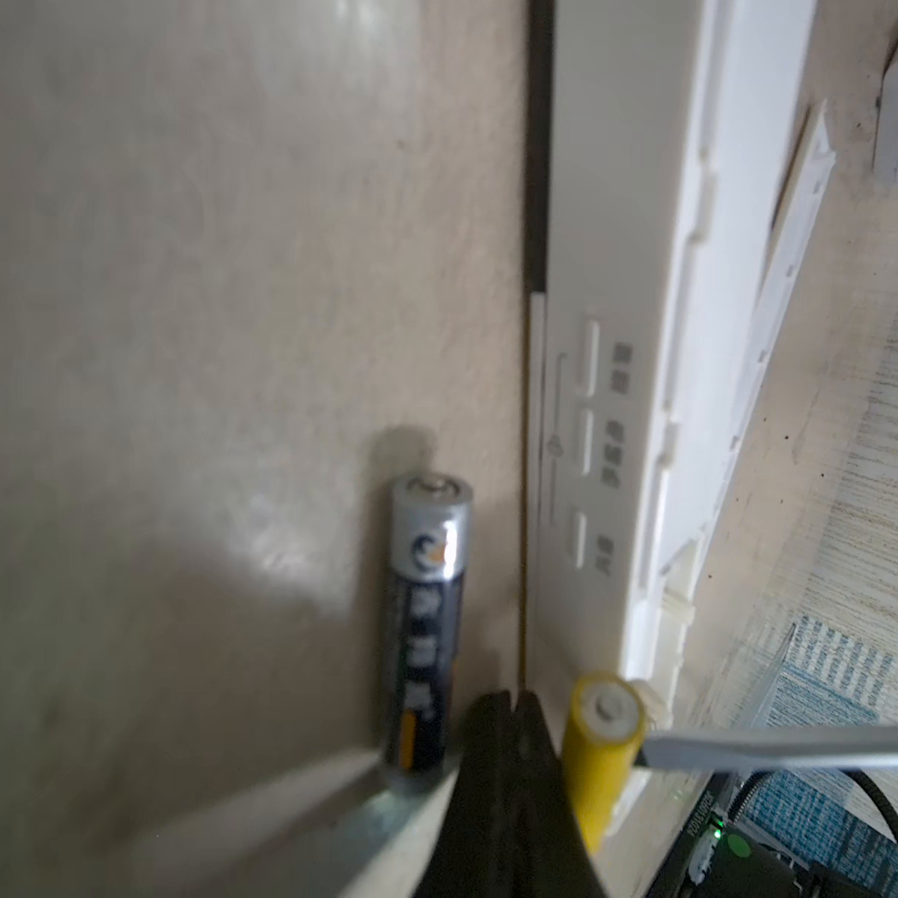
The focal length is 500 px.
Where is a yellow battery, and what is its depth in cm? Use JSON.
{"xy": [599, 747], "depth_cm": 7.0}
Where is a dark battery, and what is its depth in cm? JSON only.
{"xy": [425, 622], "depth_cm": 6.2}
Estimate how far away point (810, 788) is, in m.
0.606
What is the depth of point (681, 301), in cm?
5.8
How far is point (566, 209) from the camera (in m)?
0.061
